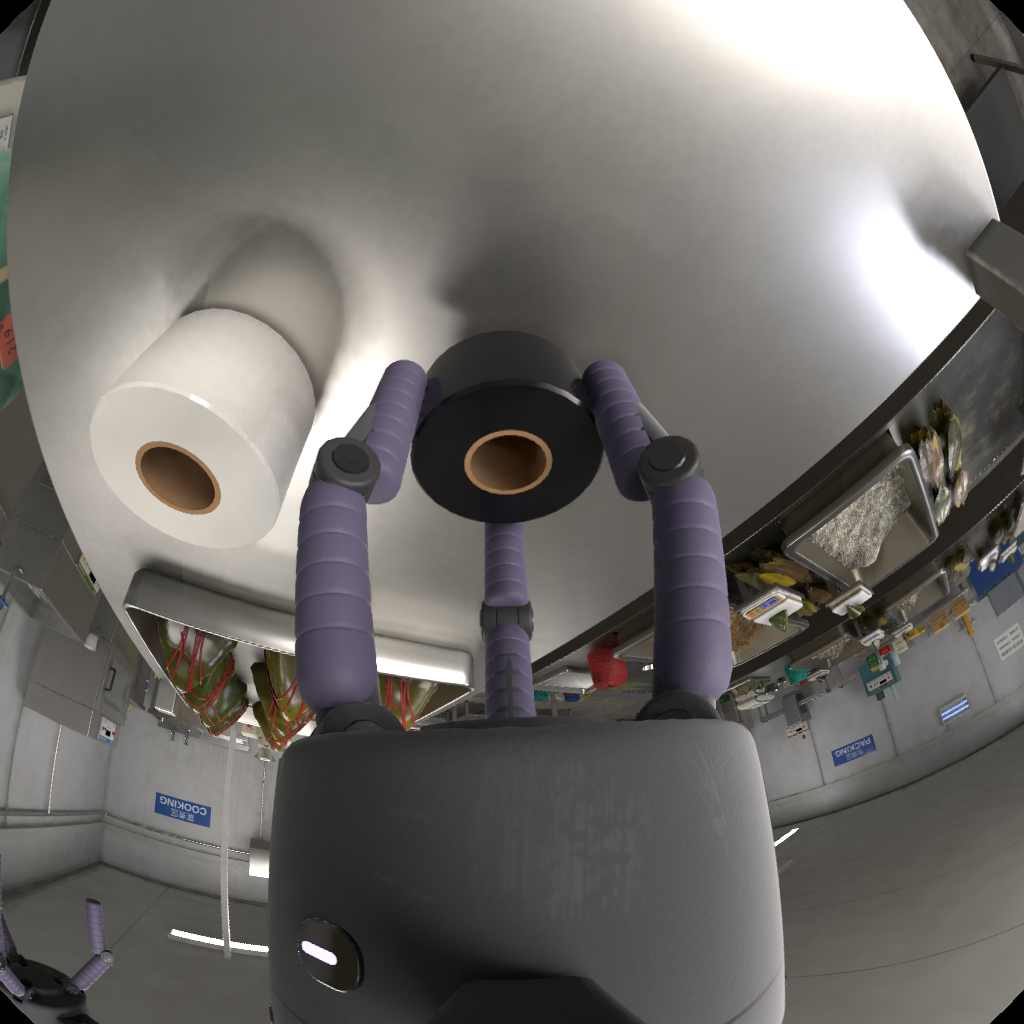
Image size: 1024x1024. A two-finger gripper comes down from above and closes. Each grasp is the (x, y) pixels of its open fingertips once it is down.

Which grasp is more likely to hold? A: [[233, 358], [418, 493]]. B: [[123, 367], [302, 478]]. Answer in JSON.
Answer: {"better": "B", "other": "finger_hits_object"}

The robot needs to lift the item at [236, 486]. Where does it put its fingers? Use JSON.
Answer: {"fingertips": [[125, 359], [298, 482]]}

